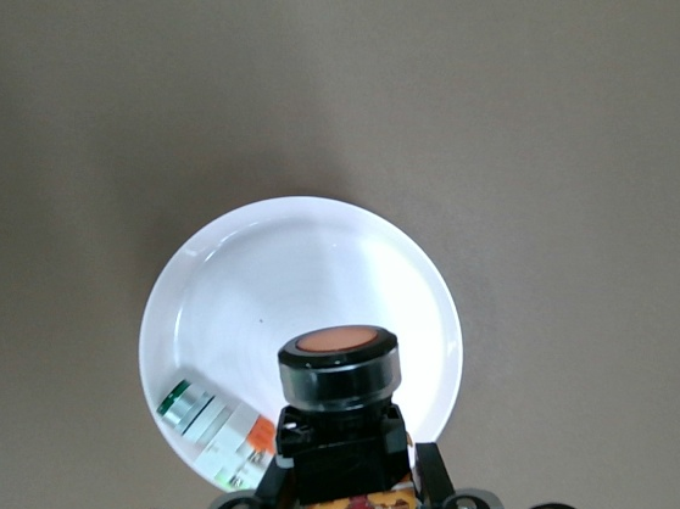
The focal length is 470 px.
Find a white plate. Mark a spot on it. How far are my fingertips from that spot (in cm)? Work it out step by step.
Where the fingertips would meet: pixel (359, 465), depth ~ 16.4 cm
White plate: pixel (280, 268), depth ~ 27.8 cm
Ahead = object depth - fingertip depth = 27.8 - 16.4 = 11.4 cm
Right of the fingertips ~ -5.3 cm
Down from the fingertips ~ -7.5 cm
Distance = sqrt(ahead**2 + right**2 + down**2) = sqrt(11.4**2 + (-5.3)**2 + (-7.5)**2) = 14.6 cm
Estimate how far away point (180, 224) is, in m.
0.275
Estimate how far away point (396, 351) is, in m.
0.135
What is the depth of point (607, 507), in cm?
31.7
